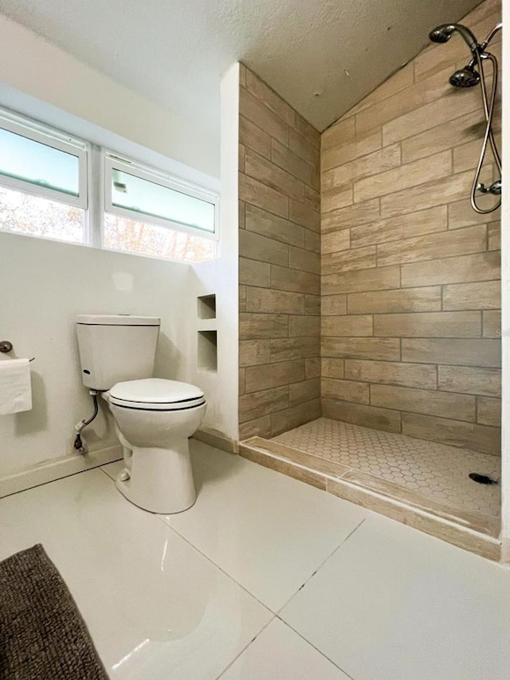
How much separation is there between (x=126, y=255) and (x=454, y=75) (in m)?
1.89

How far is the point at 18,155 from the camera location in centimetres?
153

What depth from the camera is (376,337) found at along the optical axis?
1927mm

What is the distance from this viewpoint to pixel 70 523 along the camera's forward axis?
1.11 m

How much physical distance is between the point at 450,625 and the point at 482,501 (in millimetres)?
556

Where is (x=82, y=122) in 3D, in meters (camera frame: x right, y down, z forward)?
(-0.90, -1.13, 1.57)

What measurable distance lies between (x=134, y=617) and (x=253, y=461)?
34.3 inches

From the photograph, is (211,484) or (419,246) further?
(419,246)

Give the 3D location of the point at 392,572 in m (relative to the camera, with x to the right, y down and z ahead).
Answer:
(0.39, 0.66, 0.89)

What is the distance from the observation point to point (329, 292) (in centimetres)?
214

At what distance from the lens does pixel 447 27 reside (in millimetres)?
1285

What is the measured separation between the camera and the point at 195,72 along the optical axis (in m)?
1.64

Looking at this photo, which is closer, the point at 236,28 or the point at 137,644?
the point at 137,644

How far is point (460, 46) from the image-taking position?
1601mm

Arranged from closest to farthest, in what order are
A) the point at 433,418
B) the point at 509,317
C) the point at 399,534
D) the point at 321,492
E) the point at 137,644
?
the point at 137,644
the point at 509,317
the point at 399,534
the point at 321,492
the point at 433,418

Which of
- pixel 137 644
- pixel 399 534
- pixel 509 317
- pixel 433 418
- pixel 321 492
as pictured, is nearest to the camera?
pixel 137 644

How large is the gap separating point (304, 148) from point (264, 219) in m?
0.72

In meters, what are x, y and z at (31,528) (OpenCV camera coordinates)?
(-0.78, 0.65, 1.09)

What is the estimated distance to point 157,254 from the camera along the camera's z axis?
2.03 m

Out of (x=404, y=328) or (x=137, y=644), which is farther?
(x=404, y=328)

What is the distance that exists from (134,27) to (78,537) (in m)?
2.16

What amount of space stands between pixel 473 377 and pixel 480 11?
6.30ft

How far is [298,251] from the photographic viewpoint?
199 centimetres
